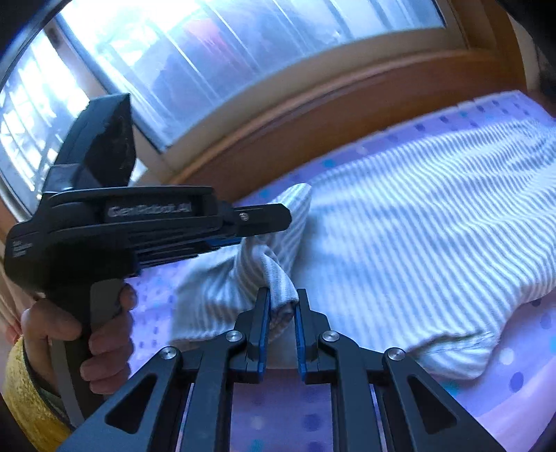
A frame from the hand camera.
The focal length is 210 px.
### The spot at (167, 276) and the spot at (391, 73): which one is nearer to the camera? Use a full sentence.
Of the spot at (391, 73) and the spot at (167, 276), the one nearer the lens is the spot at (391, 73).

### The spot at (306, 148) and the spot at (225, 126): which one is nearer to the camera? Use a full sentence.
Of the spot at (225, 126) and the spot at (306, 148), the one nearer the lens is the spot at (306, 148).

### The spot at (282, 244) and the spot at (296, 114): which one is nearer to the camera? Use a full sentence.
Of the spot at (296, 114) and the spot at (282, 244), the one nearer the lens is the spot at (282, 244).

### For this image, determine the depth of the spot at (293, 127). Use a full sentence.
Along the camera's viewing axis, the spot at (293, 127) is 25.5 centimeters out.

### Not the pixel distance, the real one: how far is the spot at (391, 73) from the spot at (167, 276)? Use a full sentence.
The 3D distance between the spot at (391, 73) and the spot at (167, 276) comes to 45.2 centimeters.

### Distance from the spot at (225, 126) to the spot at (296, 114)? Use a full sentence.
The spot at (225, 126) lies at a distance from the spot at (296, 114) of about 15.4 centimeters.

